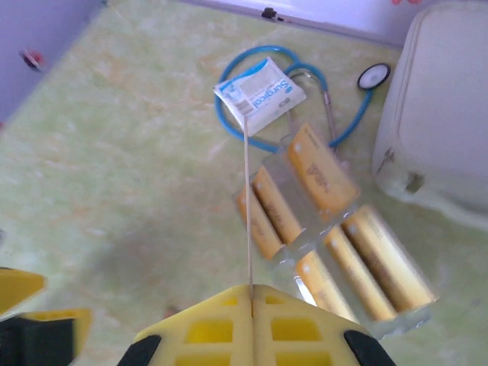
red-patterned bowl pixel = Not in frame.
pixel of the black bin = Not found.
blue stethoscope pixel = (224, 120)
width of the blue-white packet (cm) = 9.5
